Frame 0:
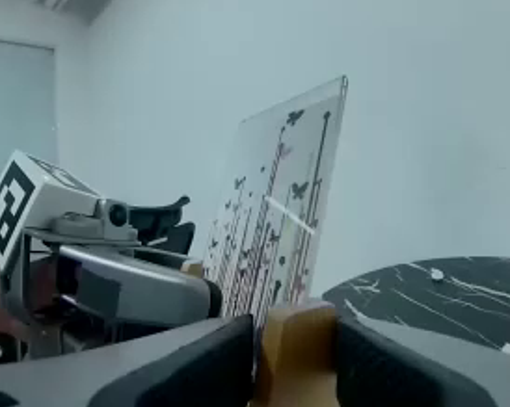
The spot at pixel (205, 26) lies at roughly 130.0 centimeters from the camera.
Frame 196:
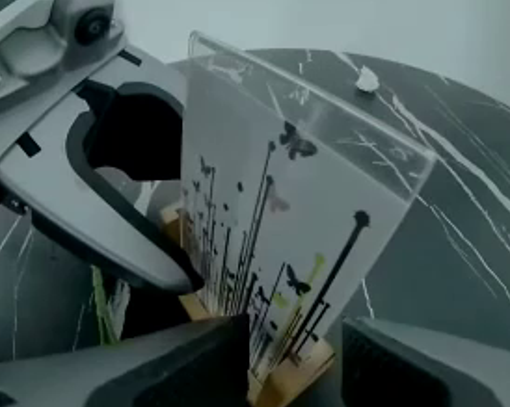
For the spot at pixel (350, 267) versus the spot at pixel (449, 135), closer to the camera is the spot at pixel (350, 267).
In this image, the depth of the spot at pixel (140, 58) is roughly 14.4 centimeters.
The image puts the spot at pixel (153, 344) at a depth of 7.3 centimeters.
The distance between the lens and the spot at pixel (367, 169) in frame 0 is 94.6 centimeters.
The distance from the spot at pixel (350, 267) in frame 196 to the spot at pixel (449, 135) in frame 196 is 31.2 centimeters.
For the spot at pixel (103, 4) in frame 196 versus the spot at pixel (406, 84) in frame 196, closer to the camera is the spot at pixel (103, 4) in frame 196.
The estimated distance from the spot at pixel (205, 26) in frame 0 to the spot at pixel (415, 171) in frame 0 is 122.9 centimeters.
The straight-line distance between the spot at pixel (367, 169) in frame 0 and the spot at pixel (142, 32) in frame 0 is 167.7 centimeters.
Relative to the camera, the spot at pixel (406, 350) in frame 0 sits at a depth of 6.7 centimeters.
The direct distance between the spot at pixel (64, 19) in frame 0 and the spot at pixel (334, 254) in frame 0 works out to 263.1 centimeters.
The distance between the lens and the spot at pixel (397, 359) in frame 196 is 6.2 centimeters.
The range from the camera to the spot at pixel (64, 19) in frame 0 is 184.0 centimeters.
